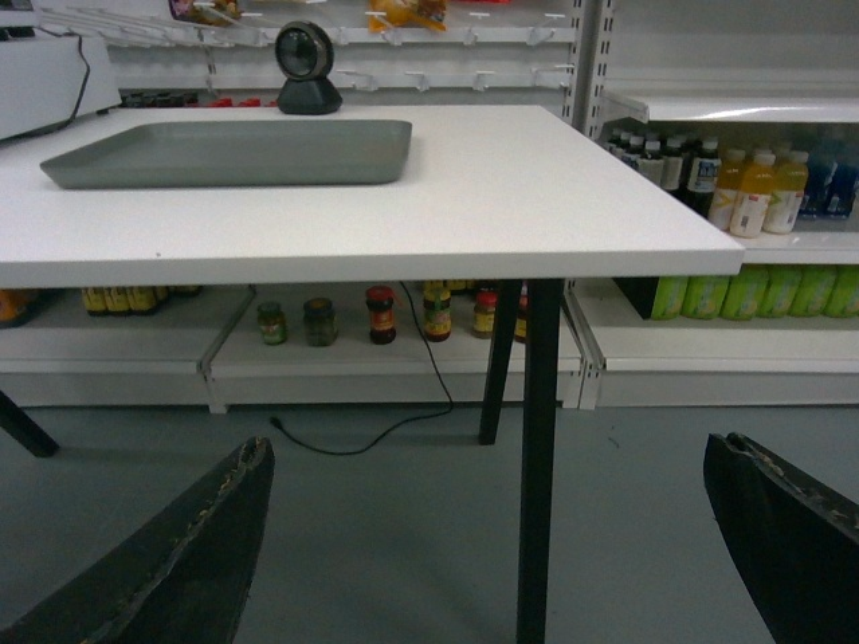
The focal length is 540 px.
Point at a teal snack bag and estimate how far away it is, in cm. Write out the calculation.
Location: (746, 287)
Edges: (729, 288), (761, 297)
Apparent size = √((761 − 729)² + (297 − 288)²) = 33 px
True size ≈ 9.0 cm
Depth = focal length × true size / apparent size = 540 × 9.0 / 33 = 147.3 cm
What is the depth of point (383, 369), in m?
1.289
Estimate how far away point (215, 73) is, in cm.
132.7
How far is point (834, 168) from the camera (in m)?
1.318
